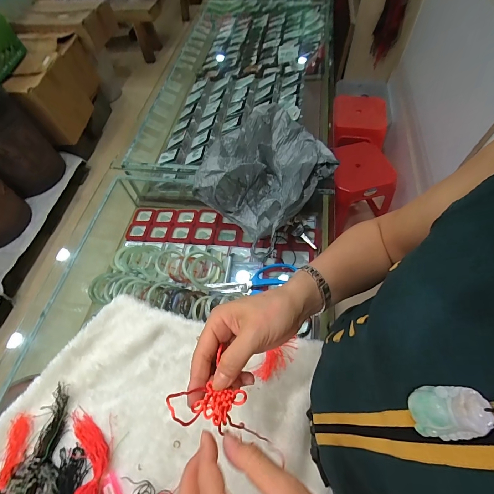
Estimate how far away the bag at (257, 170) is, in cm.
63.2
